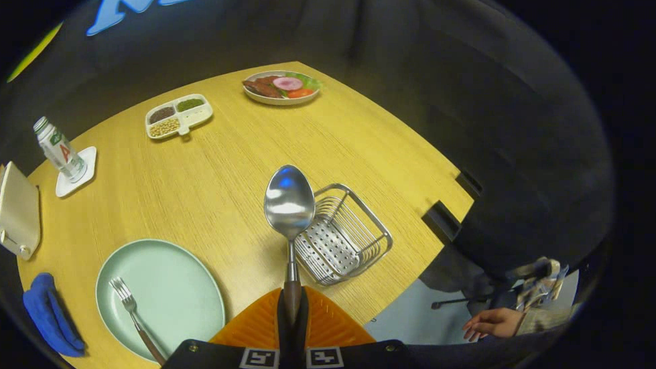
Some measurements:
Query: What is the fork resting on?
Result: The fork is resting on the pale green plate.
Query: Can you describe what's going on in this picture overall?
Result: A gripper with orange fingers is holding a spoon above a light wooden table. Plates, a small metal wire basket, a dish of food and a can are spread across the table. The surroundings are dark, and a person's hand can be seen at the lower right.
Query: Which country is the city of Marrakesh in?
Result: Marrakesh is in Morocco.
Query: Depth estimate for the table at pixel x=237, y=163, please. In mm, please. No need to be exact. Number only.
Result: 369
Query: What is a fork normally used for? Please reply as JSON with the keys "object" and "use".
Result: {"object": "fork", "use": "picking up and eating food"}
